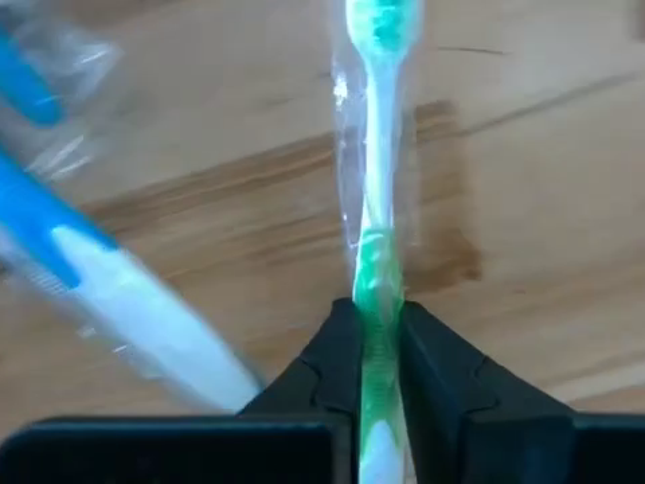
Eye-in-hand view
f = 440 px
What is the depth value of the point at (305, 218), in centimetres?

7.7 cm

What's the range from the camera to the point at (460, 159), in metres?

0.072 m

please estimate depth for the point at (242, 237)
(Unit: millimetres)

78 mm

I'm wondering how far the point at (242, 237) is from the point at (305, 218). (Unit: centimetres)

1.2 cm

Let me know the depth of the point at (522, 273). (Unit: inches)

3.1 in

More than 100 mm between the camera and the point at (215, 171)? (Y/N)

N

